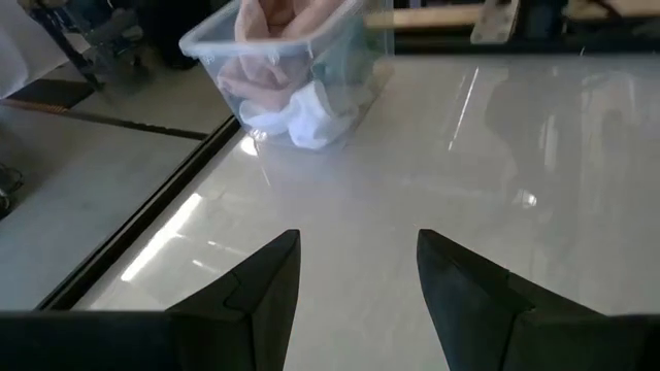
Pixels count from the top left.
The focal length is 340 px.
From where the picture was taken, the spot at pixel (63, 245) is about 169.6 centimeters away.
Measured from the camera, the spot at pixel (90, 67) is 301.2 centimeters away.
The distance from the camera to the spot at pixel (132, 100) is 274.5 centimeters.
As the crow flies, the spot at pixel (90, 67) to the spot at pixel (132, 100) is 71.8 centimeters.
In this image, the depth of the spot at pixel (222, 51) is roughly 32.7 centimeters.
The spot at pixel (345, 181) lies at roughly 37.1 centimeters from the camera.
From the lens, the spot at pixel (290, 15) is about 38.4 centimeters away.
Measured from the camera, the spot at pixel (291, 345) is 26.1 centimeters away.
